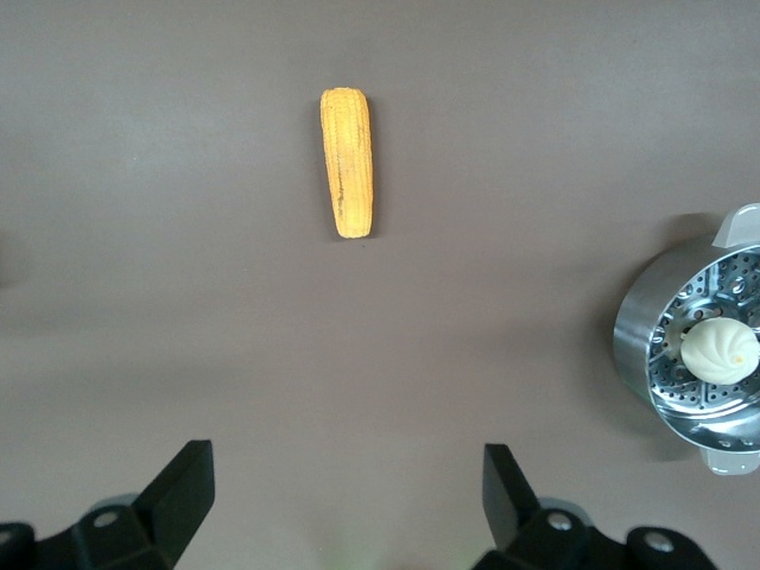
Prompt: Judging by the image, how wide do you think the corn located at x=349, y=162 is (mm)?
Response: 48 mm

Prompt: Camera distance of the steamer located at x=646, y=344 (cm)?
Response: 48.0 cm

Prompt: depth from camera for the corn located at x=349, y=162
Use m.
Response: 0.470 m

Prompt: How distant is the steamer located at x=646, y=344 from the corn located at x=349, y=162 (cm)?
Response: 36.4 cm

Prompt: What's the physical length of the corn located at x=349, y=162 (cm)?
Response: 15.3 cm

